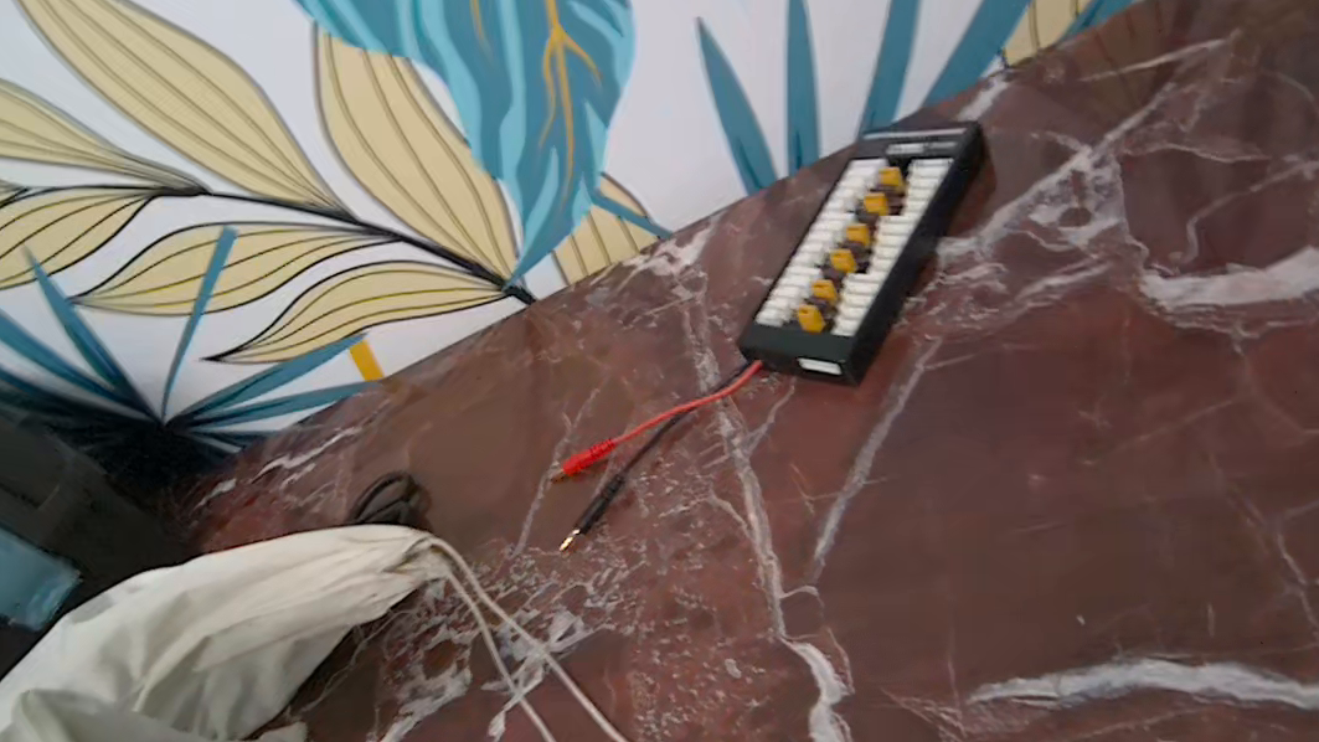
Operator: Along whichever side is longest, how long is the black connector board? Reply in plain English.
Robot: The real-world length of the black connector board comes to approximately 148 millimetres.
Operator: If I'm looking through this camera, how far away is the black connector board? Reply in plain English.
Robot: Relative to the camera, the black connector board sits at a depth of 408 millimetres.
